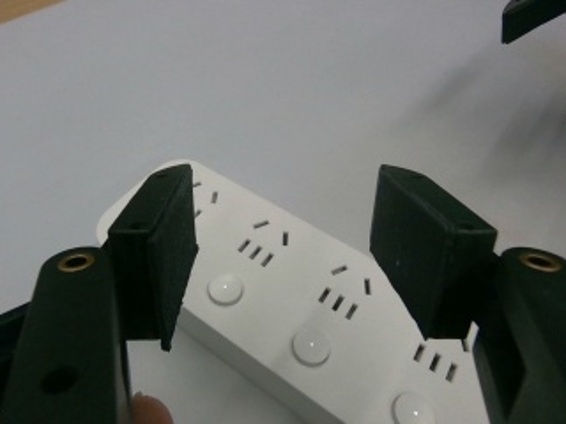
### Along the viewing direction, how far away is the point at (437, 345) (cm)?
15.6 cm

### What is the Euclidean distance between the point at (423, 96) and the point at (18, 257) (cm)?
30.0 cm

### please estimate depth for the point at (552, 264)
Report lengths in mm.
77 mm

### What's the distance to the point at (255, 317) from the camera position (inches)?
6.2 in

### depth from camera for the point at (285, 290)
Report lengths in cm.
16.6 cm

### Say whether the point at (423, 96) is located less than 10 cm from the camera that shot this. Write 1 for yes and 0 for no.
0

